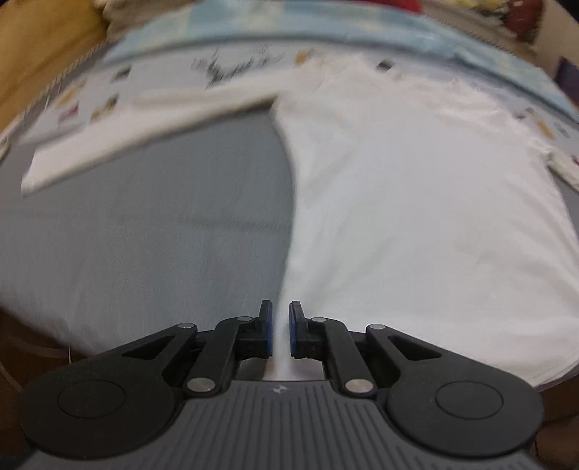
Operator: Now find how far the spot at (459, 94) is from the spot at (245, 17). (in centimetres) Round it. Spell it out.
Robot: Sixty centimetres
Operator: what is distance of the spot at (261, 237) to the camera
(in centimetres) Round it. Spell it out.
Robot: Twenty-three centimetres
Operator: Give me the range from the camera to the spot at (342, 210). (in centimetres) Round it. Spell it out.
Robot: Twenty-four centimetres
